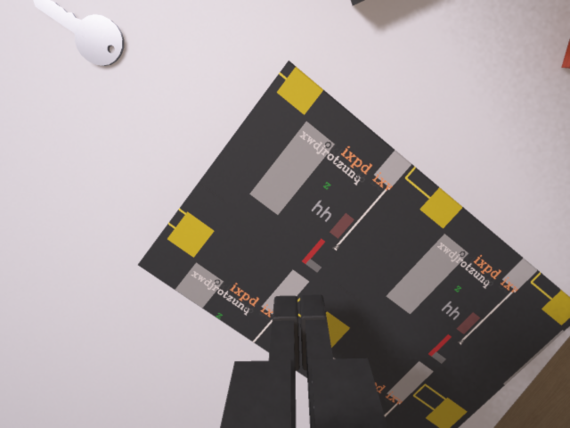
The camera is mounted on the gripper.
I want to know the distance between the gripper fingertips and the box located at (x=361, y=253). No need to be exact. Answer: Approximately 6 centimeters
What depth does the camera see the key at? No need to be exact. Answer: Approximately 21 centimeters
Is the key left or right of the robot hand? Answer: Left
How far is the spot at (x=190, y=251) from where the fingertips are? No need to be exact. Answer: Approximately 7 centimeters
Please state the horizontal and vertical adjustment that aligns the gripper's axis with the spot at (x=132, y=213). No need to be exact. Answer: 10 centimeters left; 3 centimeters up
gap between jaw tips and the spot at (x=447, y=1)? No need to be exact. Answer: Approximately 18 centimeters
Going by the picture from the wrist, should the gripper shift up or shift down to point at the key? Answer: Up
